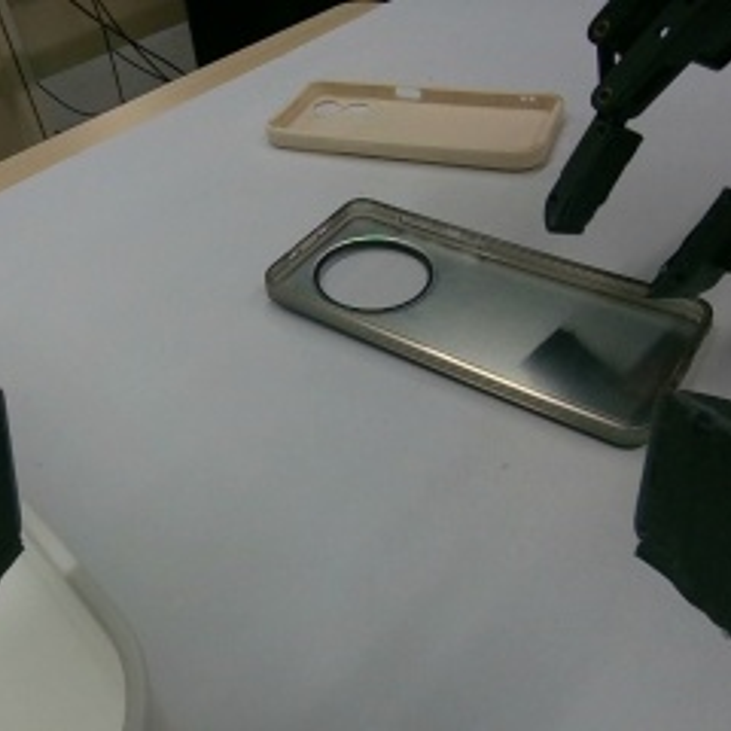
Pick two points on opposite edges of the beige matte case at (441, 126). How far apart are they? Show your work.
Physical size ≈ 17.1 cm
Endpoints: (276, 117), (555, 133)
Size in the image = sqrt((555 - 276)^2 + (133 - 117)^2) = 279 px
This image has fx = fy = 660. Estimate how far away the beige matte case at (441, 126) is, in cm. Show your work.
Distance = focal length * physical size / size in the image = 660 * 17.1 / 279 = 40.5 cm
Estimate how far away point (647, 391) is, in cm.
23.8
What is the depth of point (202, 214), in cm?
37.1
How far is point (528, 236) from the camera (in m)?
0.317
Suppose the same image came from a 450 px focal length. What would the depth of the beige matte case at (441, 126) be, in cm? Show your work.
Distance = focal length * physical size / size in the image = 450 * 17.1 / 279 = 27.6 cm
